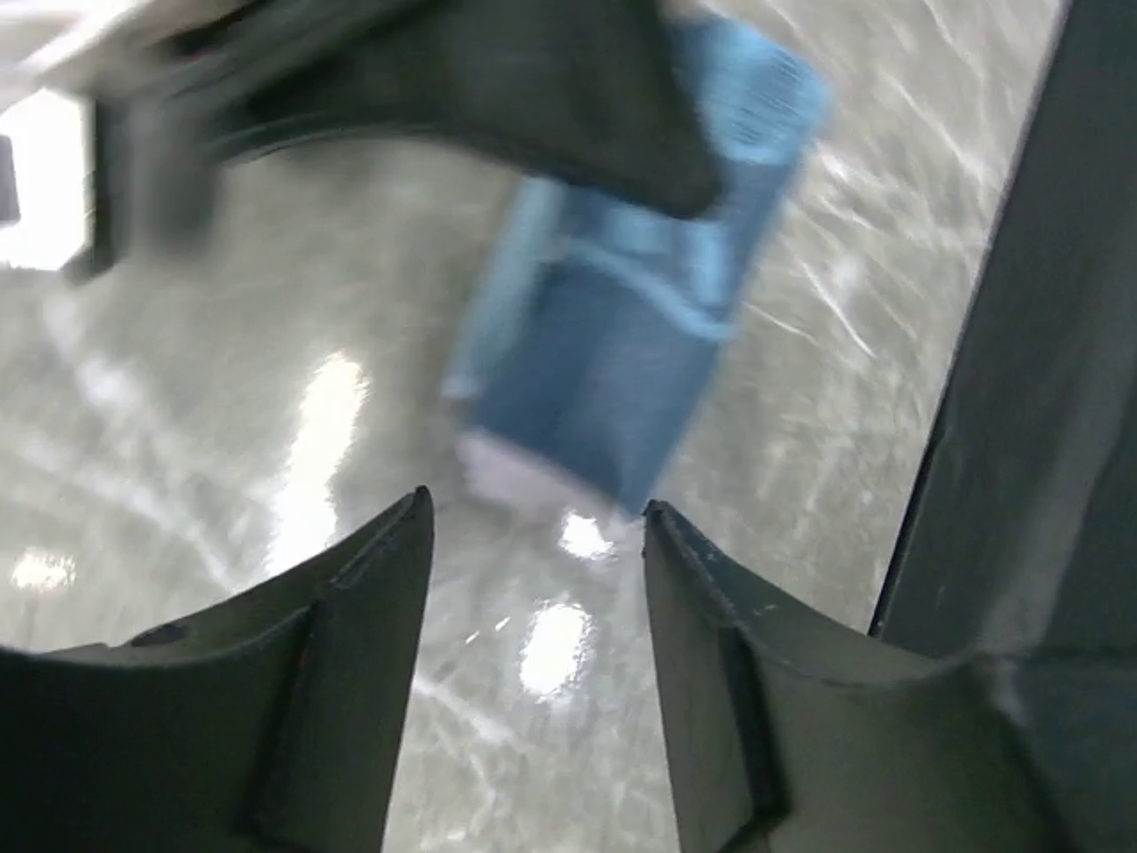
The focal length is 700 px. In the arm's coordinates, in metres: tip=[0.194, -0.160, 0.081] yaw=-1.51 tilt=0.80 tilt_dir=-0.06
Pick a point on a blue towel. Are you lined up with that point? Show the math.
Blue towel: at (590, 374)
Spot straight below the gripper: (522, 471)
Offset right in the picture ≈ 0.017 m
Offset up in the picture ≈ 0.029 m
Picture right, in the arm's axes = (cos(yaw), sin(yaw)) = (cos(-1.51), sin(-1.51)) = (0.061, -0.998)
Picture up, in the arm's axes = (-sin(yaw), cos(yaw)) = (0.998, 0.061)
Move = offset right × picture right + offset up × picture up = 0.017 × (0.061, -0.998) + 0.029 × (0.998, 0.061) = (0.030, -0.015) m
New position = tip + move = (0.194, -0.160) + (0.030, -0.015) = (0.224, -0.175) m
Distance to move = √(0.030² + (-0.015)²) = 0.034 m
Lined up (within 0.02 m)? 0.034 ≥ 0.02, so no
